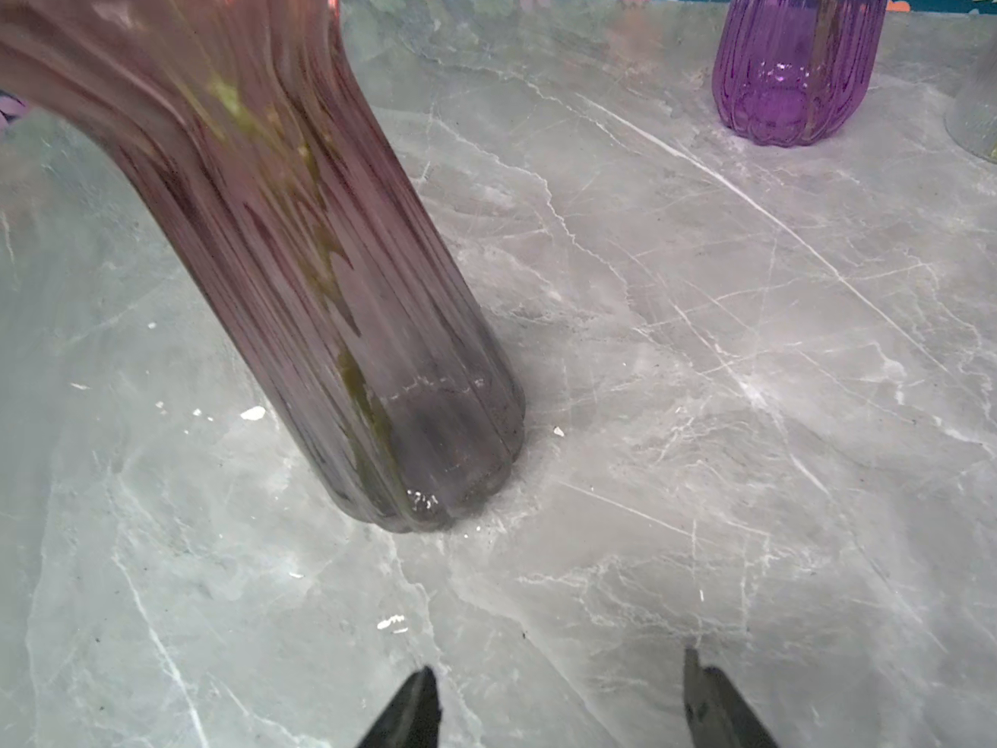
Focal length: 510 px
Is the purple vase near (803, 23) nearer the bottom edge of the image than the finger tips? No.
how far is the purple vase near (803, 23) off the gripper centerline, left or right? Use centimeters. Something like 15.8 centimeters right.
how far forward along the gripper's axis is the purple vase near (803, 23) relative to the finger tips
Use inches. Around 13.0 inches forward.
